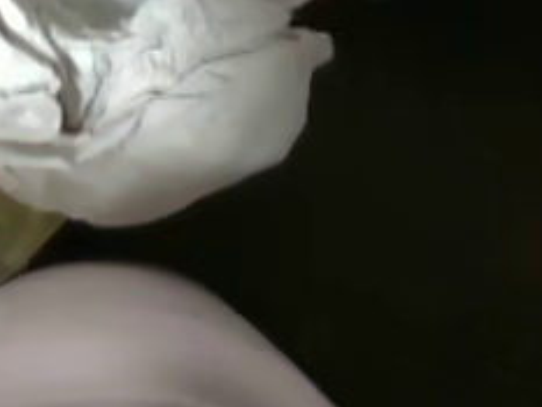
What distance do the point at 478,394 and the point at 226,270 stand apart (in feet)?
0.182

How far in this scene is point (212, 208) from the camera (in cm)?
15.4

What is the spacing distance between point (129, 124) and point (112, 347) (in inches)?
1.81

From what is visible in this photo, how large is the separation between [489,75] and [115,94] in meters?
0.091

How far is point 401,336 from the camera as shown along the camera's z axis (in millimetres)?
160

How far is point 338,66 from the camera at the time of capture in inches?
6.48

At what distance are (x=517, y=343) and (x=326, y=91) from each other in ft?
0.207

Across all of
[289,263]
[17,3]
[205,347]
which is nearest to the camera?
[205,347]

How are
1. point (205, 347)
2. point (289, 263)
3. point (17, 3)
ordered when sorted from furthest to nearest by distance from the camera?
point (289, 263) > point (17, 3) > point (205, 347)

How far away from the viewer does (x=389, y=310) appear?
0.160 m

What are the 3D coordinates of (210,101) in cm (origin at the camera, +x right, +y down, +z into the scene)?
(-0.9, -1.4, 10.6)

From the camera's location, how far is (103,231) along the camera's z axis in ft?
0.487

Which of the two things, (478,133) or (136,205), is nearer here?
(136,205)

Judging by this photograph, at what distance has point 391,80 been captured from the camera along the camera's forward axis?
16.7 centimetres

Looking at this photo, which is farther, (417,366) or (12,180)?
(417,366)

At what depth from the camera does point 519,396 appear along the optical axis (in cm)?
16.3

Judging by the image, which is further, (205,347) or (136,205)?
(136,205)

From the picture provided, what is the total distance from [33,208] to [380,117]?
0.076 meters

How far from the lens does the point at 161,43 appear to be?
0.356ft

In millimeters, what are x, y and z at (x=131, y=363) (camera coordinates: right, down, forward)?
(-13, 15, 68)

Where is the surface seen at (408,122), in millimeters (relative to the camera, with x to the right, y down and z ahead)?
(27, -16, 166)

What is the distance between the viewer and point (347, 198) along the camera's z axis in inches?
6.34

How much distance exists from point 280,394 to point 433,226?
0.319 feet
